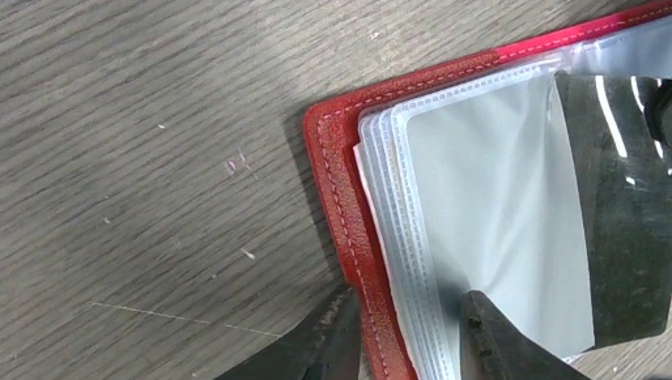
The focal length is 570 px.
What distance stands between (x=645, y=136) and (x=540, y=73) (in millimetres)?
38

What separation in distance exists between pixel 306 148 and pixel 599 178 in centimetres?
8.3

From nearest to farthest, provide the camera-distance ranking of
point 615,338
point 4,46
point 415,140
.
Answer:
point 4,46
point 415,140
point 615,338

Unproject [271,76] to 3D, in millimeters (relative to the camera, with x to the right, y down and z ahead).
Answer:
(-14, -26, 135)

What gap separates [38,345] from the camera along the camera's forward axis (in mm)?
130

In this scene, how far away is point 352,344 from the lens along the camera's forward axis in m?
0.123

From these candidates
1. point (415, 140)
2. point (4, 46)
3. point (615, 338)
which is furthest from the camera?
point (615, 338)

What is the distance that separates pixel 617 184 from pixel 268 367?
117 mm

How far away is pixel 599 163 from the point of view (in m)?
0.153

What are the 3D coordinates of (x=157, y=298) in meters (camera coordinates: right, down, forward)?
(-0.041, 0.025, 0.136)

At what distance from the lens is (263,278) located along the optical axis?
144 millimetres

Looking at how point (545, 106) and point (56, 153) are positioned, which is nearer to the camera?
point (56, 153)

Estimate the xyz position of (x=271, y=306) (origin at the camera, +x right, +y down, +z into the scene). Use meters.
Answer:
(-0.016, 0.030, 0.146)

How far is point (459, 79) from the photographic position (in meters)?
0.148

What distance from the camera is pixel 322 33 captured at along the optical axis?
13.7cm

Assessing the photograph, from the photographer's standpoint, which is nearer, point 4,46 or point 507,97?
point 4,46

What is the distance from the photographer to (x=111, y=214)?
0.426 ft

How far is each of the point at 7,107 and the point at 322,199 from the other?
6.7 centimetres

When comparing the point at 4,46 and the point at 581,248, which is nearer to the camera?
the point at 4,46

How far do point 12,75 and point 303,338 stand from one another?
0.076 meters

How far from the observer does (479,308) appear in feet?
0.388

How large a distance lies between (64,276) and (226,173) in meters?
0.041

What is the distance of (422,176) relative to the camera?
5.58 inches
